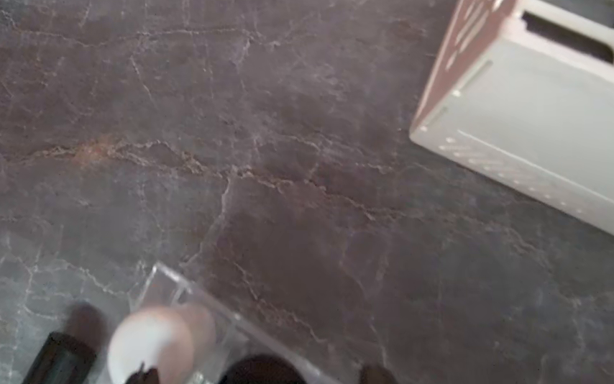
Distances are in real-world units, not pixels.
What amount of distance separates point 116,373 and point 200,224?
10.4 centimetres

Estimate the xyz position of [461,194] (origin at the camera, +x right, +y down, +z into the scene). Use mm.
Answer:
(64, -1, 216)

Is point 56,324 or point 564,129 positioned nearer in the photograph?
point 564,129

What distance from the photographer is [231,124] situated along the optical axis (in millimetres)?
211

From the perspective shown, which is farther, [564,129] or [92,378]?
[92,378]

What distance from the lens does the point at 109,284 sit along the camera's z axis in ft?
0.637

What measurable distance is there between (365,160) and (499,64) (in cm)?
7.9

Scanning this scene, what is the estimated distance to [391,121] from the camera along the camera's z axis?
21.9 centimetres

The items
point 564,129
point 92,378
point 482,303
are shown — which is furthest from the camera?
point 482,303

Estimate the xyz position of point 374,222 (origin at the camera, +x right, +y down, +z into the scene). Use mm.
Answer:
(27, 10, 210)

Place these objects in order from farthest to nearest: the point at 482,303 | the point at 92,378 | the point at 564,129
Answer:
the point at 482,303
the point at 92,378
the point at 564,129

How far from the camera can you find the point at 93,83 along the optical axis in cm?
20.8

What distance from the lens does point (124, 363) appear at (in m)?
0.101

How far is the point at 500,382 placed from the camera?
0.203 m

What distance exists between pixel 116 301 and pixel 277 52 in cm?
12.2

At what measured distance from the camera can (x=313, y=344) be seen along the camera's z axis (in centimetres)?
19.8

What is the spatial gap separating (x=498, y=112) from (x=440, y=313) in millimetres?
79

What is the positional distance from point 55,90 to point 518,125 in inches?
7.48

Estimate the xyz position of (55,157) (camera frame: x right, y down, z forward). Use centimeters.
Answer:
(-11.0, -1.5, 20.1)

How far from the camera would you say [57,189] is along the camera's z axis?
198 mm

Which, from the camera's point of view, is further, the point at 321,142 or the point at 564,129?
the point at 321,142

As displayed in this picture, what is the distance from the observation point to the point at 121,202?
0.200 m

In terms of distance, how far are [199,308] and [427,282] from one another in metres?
0.092
